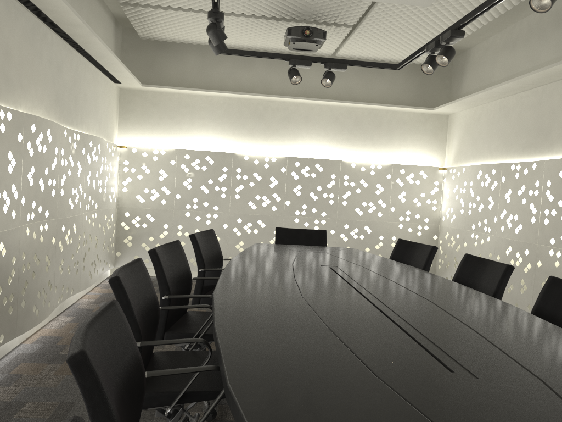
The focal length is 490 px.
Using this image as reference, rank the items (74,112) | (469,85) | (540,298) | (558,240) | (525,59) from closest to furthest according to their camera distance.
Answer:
1. (540,298)
2. (558,240)
3. (74,112)
4. (525,59)
5. (469,85)

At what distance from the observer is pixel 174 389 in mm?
1639

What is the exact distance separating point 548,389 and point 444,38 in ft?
7.75

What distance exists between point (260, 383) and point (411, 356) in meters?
0.46

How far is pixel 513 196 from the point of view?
13.5ft

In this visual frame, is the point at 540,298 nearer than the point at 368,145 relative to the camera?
Yes

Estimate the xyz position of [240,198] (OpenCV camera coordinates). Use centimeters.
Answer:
(-44, -13, 529)

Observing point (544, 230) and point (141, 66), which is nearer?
point (544, 230)

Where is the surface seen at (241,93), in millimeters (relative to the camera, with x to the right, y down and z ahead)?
(-420, -1238, 5141)

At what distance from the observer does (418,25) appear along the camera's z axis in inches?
161

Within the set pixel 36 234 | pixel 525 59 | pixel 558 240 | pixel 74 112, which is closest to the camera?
pixel 36 234

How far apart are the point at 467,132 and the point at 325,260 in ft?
9.90

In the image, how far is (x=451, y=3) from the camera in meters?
3.55

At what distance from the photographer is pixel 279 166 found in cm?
533

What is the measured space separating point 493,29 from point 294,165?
7.64 ft

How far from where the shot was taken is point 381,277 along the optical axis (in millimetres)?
2441

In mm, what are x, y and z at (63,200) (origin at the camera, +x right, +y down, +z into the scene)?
(-1557, -73, 3483)

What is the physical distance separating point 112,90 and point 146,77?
17.9 inches

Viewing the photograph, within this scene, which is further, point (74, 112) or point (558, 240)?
point (74, 112)

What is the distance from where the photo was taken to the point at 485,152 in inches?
187

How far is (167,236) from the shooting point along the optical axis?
5.24 metres

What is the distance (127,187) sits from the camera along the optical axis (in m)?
5.17

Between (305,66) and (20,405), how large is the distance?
2888mm
